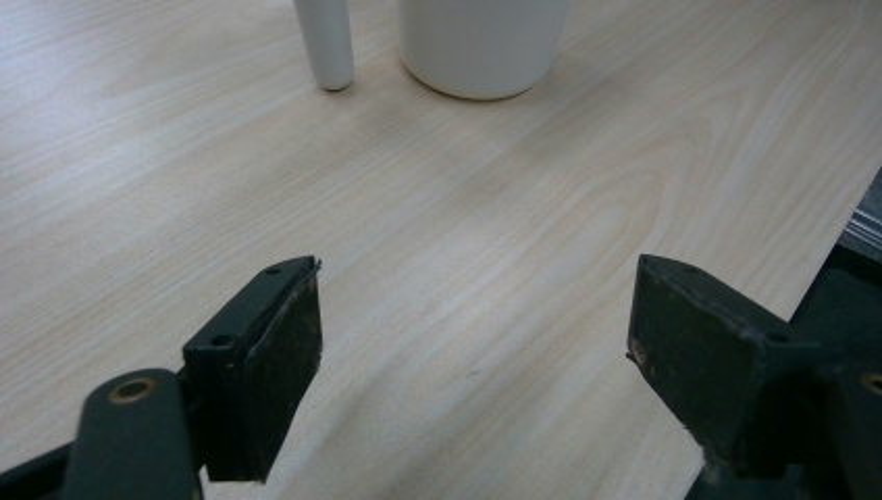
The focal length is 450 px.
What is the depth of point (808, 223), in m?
0.165
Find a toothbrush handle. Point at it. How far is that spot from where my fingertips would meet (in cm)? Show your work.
Where the fingertips would meet: at (479, 280), depth ≈ 11.4 cm
Toothbrush handle: at (325, 44), depth ≈ 17.1 cm
Forward = object depth − fingertip depth = 17.1 − 11.4 = 5.7 cm
Right of the fingertips ≈ -5.4 cm
Down from the fingertips ≈ -8.6 cm
Straight-line distance = √(forward² + right² + down²) = √(5.7² + (-5.4)² + (-8.6)²) = 11.6 cm
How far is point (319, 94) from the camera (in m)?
0.190
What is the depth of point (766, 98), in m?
0.208
